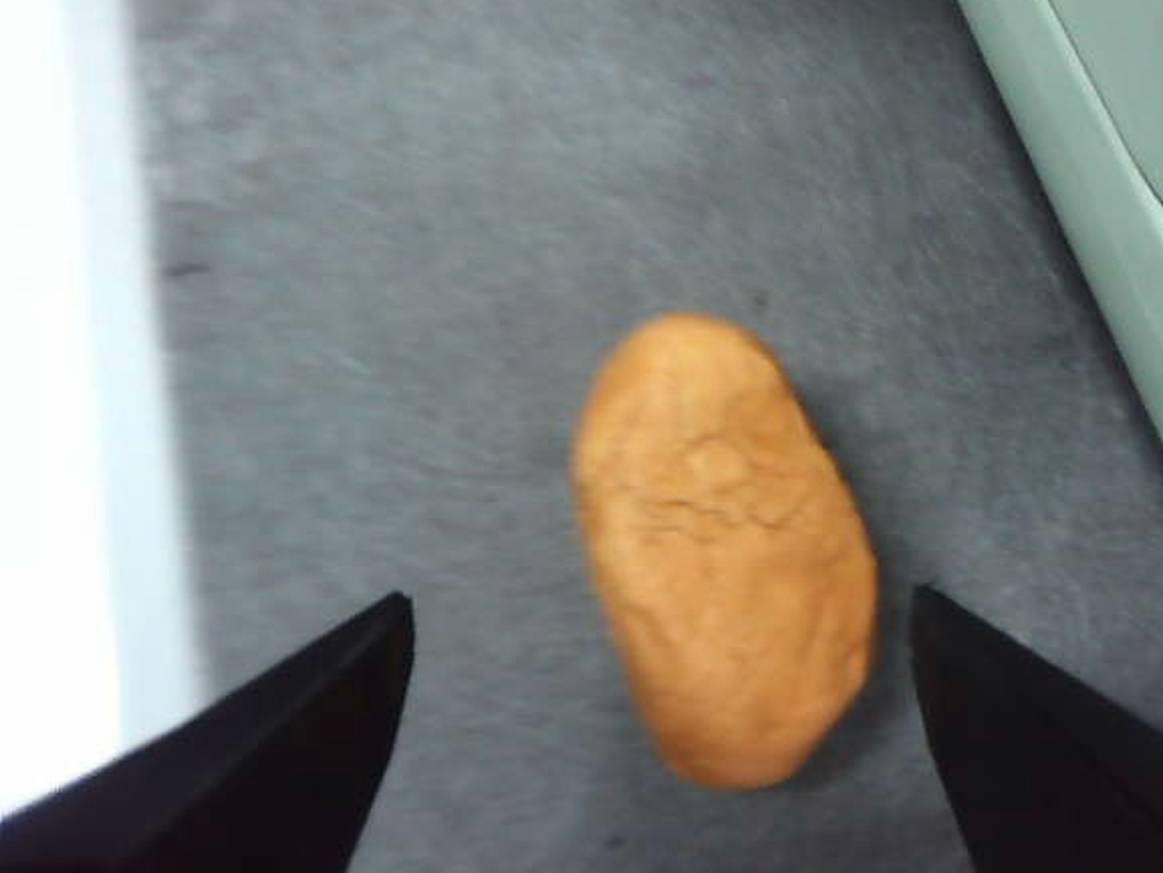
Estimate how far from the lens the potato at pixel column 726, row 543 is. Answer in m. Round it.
~0.16m
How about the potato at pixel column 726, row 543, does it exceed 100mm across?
nope
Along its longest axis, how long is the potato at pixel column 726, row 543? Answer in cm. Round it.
~9cm
